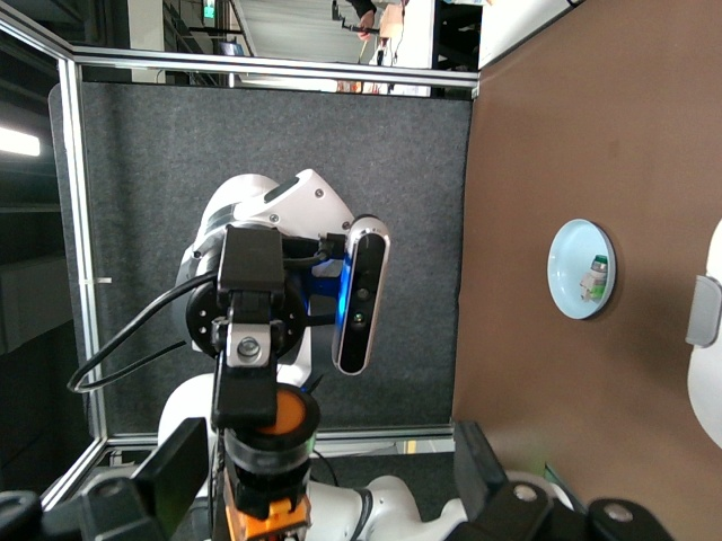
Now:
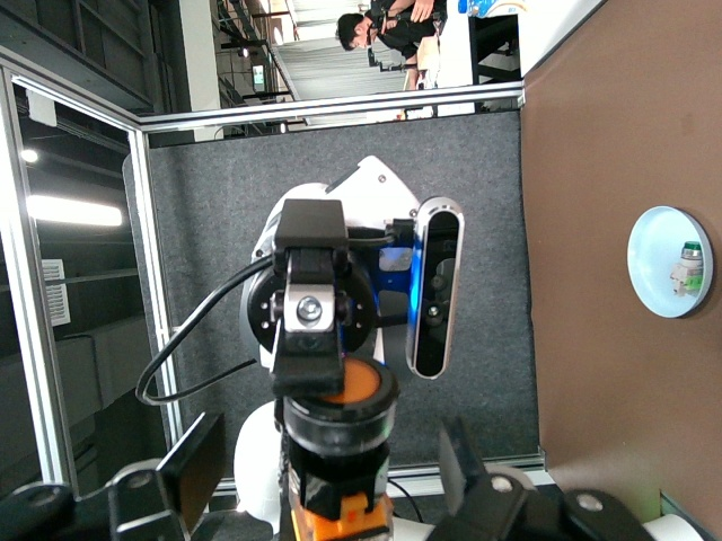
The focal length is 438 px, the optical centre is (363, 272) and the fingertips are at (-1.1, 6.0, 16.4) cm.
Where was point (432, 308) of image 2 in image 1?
[357, 315]
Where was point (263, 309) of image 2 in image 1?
[201, 316]
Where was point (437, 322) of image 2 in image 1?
[361, 327]
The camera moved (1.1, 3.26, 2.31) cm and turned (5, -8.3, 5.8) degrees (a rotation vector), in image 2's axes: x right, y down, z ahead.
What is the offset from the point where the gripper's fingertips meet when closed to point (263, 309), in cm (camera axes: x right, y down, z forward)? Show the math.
Match in image 1: (201, 316)
Lens distortion: small
Without the rotation = (201, 316) rotated by (-5, 8.3, -5.8) degrees = (275, 365)
Shift in y = 365 - 309 = 56 px
Pixels from centre = 365 - 272 = 93 px
Depth = (focal length × move down - pixels from centre × move ahead) / shift = (438 × 3.26 - 93 × 2.31) / 56 = (1427.88 - 214.83) / 56 = 1213.05 / 56 = 21.7 cm
Right of the camera = (x - centre x) × depth / focal length = (263 - 363) × 21.7 / 438 = -5.0 cm
Down from the camera = (y - centre y) × depth / focal length = (309 - 272) × 21.7 / 438 = 1.8 cm
Offset = (right, down, depth) - fingertips = (-5.0, 1.8, 21.7) - (-1.1, 6.0, 16.4) = (-3.9, -4.2, 5.3) cm
Between the fingers? no
